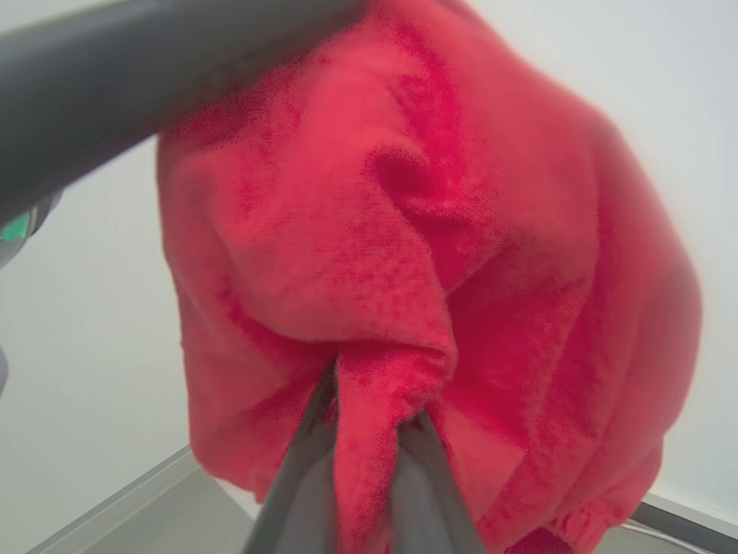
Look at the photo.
Judging by eye, point (724, 61) is 17.5 inches from the camera.
The photo places point (129, 295) at a depth of 26.6 inches.
As for point (673, 140) and point (678, 474), the farther away is point (678, 474).
Behind point (737, 13), at a greater camera distance, sits point (511, 18), by 5.1 inches.
The distance between the lens and point (161, 493) is 30.4 inches.
The Euclidean distance from point (737, 13) to point (161, 493) measures 40.7 inches.
